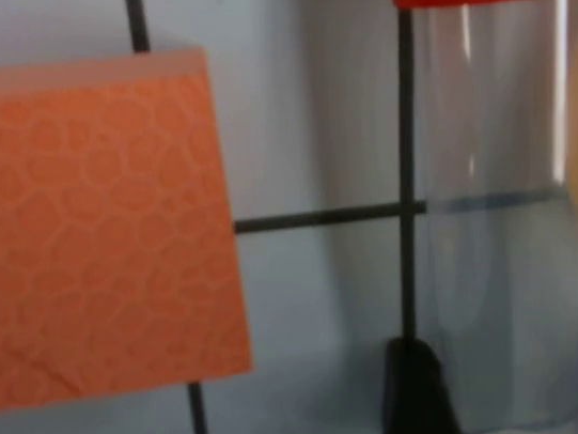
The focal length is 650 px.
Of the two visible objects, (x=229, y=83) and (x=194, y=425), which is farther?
(x=194, y=425)

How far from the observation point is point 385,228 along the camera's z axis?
123 millimetres

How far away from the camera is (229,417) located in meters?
0.131

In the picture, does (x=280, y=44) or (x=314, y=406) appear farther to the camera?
(x=314, y=406)

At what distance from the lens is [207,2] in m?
0.106

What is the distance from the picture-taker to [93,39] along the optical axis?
106 millimetres

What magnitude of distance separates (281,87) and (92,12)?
33mm

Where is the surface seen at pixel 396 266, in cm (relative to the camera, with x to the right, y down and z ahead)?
(2.1, 1.0, 12.5)

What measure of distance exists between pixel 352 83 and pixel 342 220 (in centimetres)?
2.5

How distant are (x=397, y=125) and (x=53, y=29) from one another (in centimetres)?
6.0

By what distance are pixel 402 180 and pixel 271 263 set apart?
2.9 centimetres

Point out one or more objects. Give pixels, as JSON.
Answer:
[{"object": "test tube", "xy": [498, 243]}]

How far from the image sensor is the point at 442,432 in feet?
0.271

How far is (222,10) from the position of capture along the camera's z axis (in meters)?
0.107

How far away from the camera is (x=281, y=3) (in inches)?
4.24

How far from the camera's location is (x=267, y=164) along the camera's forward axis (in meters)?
0.115

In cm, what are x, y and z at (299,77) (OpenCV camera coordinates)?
(0.2, -2.4, 11.1)
